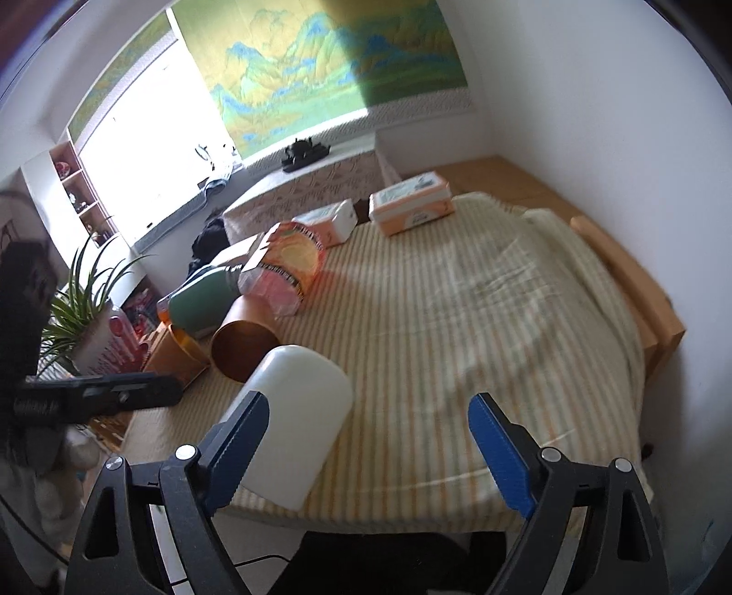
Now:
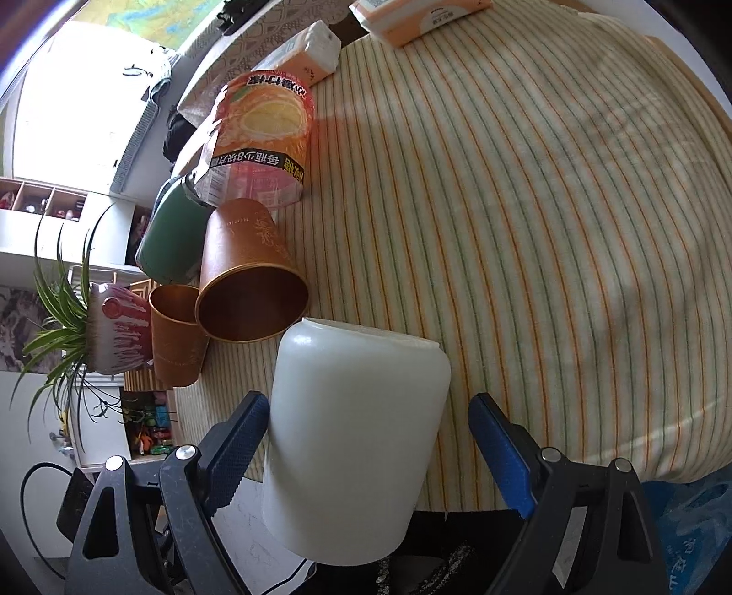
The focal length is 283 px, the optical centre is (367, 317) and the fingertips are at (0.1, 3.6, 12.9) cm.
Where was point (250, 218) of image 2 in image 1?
[264, 307]
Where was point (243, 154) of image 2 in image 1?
[277, 268]
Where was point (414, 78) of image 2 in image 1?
[388, 258]
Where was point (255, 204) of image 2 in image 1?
[267, 304]
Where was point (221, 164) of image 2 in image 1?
[263, 268]
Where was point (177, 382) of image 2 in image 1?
[159, 402]
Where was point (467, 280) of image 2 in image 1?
[375, 369]
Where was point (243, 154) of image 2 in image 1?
[277, 269]
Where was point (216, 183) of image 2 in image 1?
[252, 279]
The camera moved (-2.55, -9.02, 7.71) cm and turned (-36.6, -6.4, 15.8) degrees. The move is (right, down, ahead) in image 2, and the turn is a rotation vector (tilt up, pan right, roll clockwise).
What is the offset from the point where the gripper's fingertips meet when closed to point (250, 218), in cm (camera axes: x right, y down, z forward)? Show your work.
Same point in image 1: (264, 307)
Lens distortion: too large to triangulate
Depth by eye ~ 15.9 cm
Right of the camera ~ -7.3 cm
Down from the camera ~ -6.2 cm
Offset = (right, down, depth) - fingertips = (-7.3, -6.2, 15.9) - (0.1, 3.6, 12.9) = (-7.4, -9.8, 3.0) cm
Between the fingers? no
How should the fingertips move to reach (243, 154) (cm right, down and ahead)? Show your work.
Same point in image 1: (277, 268)
Lens distortion: too large to triangulate
Depth by eye ~ 13.5 cm
Right of the camera ~ -7.3 cm
Down from the camera ~ -9.7 cm
Offset = (right, down, depth) - fingertips = (-7.3, -9.7, 13.5) - (0.1, 3.6, 12.9) = (-7.4, -13.3, 0.6) cm
Between the fingers? no
